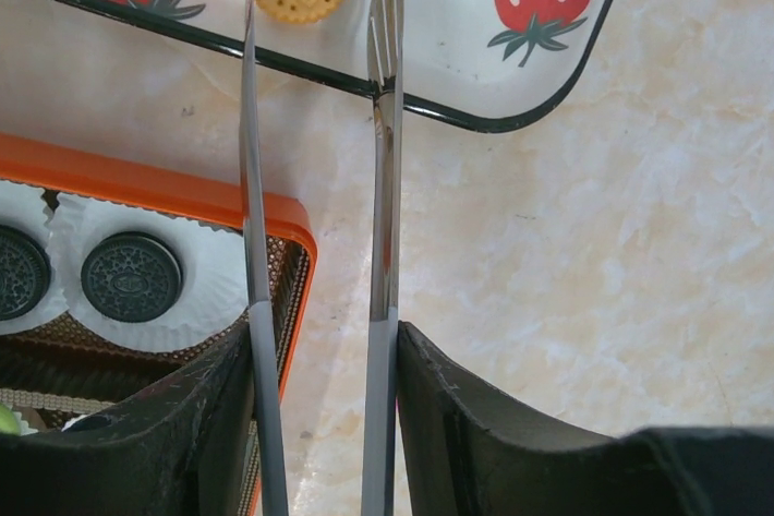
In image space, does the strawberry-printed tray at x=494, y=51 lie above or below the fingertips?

The strawberry-printed tray at x=494, y=51 appears above the fingertips in the 2D image.

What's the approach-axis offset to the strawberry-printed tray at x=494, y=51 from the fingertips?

Approximately 143 millimetres.

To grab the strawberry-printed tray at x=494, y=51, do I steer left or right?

Looks like right.

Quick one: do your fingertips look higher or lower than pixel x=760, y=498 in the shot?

In the shot, the fingertips appear higher than pixel x=760, y=498.

